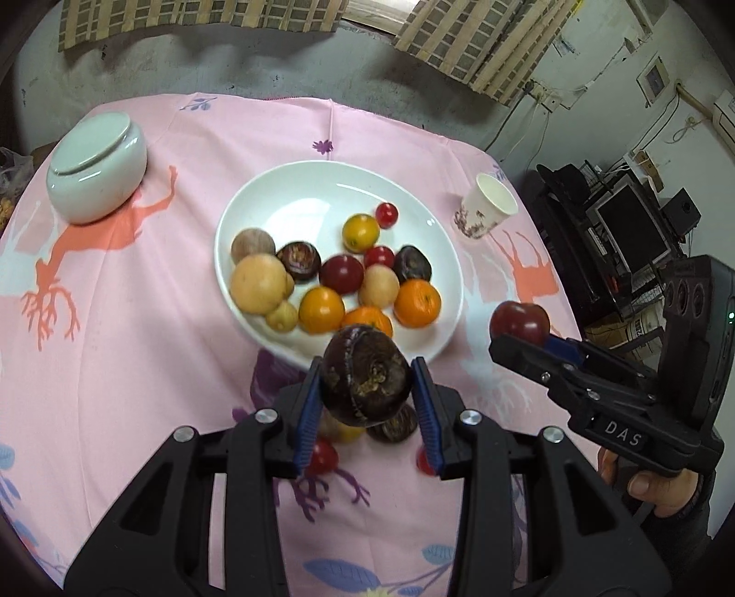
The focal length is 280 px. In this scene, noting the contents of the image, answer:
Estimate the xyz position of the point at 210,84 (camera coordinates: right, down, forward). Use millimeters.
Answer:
(-496, -657, 603)

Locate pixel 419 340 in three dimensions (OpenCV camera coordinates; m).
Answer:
(0.050, 0.046, 0.268)

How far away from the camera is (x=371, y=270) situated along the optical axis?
249mm

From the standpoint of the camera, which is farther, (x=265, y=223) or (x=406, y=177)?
(x=406, y=177)

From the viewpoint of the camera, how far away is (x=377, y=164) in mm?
382

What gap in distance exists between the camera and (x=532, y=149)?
1.016m

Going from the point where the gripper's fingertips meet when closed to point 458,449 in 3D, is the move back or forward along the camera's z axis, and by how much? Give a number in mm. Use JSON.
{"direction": "back", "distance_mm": 63}

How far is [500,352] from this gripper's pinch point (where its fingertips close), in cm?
7.8

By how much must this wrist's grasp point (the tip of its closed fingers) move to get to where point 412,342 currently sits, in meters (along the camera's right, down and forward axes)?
(0.043, 0.013, 0.136)

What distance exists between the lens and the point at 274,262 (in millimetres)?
199

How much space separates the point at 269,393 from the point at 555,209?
1.335 m

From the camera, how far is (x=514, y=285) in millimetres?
375

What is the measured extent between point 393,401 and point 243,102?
1.594 feet

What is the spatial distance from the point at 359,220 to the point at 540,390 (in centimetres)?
31.7

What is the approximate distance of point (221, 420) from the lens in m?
0.180

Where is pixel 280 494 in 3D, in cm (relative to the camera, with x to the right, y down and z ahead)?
(-6.7, 15.6, 17.0)

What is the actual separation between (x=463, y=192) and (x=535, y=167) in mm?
1059

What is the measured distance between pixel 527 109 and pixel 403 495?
1279 mm

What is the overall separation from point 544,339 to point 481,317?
182mm

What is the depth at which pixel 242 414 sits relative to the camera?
0.597ft

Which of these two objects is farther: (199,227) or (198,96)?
(198,96)

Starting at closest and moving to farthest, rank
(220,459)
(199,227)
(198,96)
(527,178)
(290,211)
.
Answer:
(220,459) < (199,227) < (290,211) < (198,96) < (527,178)

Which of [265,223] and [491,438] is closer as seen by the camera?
[491,438]

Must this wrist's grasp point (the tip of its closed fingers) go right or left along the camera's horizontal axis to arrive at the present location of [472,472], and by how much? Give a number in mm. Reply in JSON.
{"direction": "right", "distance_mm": 26}

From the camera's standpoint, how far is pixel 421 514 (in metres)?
0.197

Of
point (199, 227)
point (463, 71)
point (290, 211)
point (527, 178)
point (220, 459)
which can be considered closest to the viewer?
point (220, 459)

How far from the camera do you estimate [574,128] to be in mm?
884
